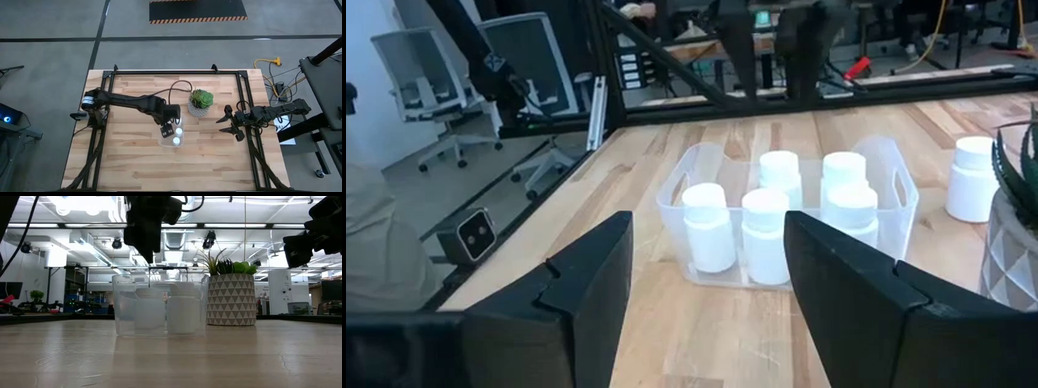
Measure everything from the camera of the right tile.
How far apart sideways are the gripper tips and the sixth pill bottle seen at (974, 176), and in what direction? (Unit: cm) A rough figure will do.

For the sixth pill bottle seen at (974, 176): 25cm to the right.

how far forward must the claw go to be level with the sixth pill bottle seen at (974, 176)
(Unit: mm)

Approx. 229mm.

